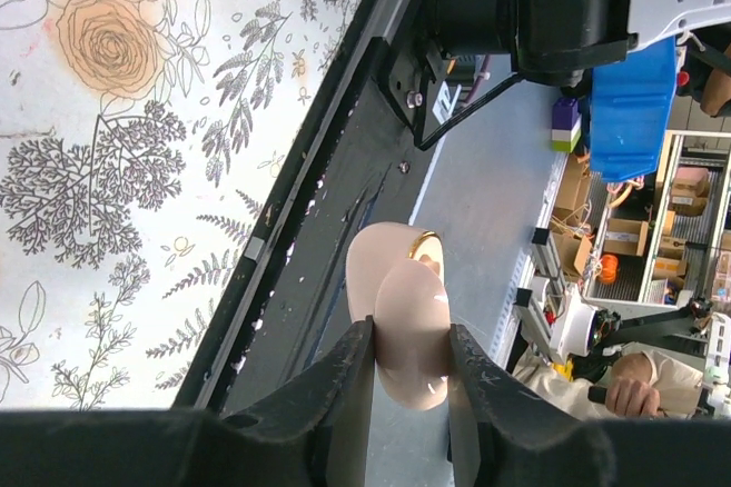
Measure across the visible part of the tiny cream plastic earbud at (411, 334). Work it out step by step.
True size ≈ 4.5 cm
Opposite edges: (409, 259), (414, 408)
Size in the image = √((414 - 409)² + (408 - 259)²) = 149 px
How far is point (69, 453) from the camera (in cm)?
3.2
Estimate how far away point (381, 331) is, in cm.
13.6
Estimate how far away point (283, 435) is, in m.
0.066
